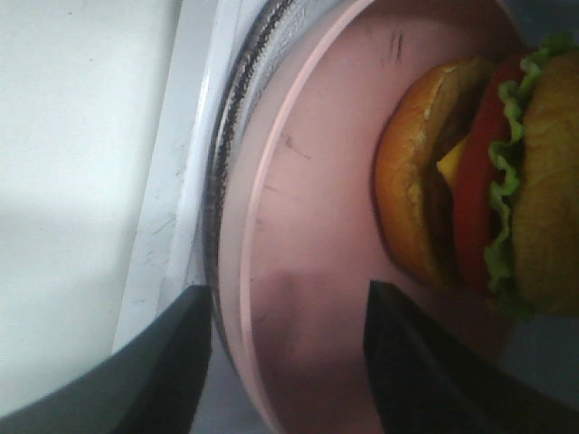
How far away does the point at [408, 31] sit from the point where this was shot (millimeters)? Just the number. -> 199
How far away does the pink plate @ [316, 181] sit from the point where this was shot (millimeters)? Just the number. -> 181
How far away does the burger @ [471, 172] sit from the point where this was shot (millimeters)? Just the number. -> 162
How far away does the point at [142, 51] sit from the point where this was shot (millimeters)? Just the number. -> 181
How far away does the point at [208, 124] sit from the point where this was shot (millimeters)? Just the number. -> 151
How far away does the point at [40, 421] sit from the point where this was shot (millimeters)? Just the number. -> 61
